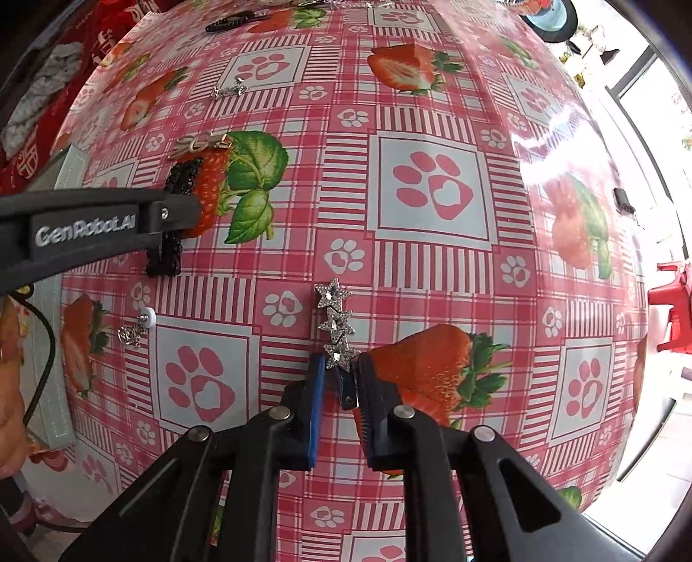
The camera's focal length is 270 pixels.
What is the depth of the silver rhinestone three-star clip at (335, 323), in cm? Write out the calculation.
Physical span ~ 4.2 cm
Opposite edges: (330, 281), (341, 367)
Apparent span = sqrt((341 - 330)**2 + (367 - 281)**2) = 87 px
Depth = focal length * physical span / apparent span = 270 * 4.2 / 87 = 13.0 cm
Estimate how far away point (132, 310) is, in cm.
13.5
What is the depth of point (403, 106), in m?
0.143
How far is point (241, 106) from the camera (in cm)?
14.9
